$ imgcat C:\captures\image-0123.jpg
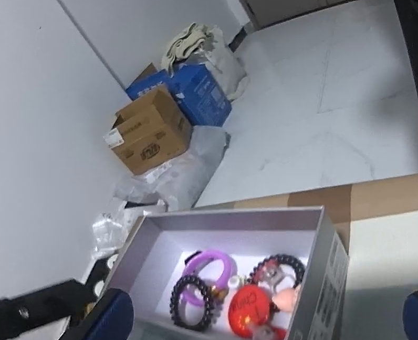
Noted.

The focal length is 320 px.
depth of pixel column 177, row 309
0.27 m.

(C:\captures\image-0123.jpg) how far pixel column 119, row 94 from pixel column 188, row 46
0.37 m.

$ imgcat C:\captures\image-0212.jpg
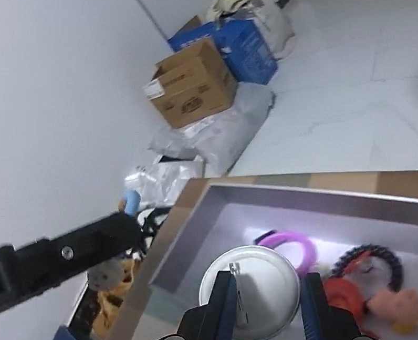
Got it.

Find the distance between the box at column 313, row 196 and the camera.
0.20 m.

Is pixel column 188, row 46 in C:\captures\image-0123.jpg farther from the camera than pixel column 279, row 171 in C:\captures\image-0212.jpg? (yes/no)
Yes.

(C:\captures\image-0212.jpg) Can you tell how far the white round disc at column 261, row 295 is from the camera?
0.12 m.

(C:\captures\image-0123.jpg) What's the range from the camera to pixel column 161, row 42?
1.64 m.

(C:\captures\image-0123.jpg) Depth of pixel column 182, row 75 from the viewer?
1.40 m.

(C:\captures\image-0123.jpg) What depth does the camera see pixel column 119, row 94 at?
1.37 m.

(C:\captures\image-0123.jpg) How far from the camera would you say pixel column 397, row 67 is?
1.08 m.

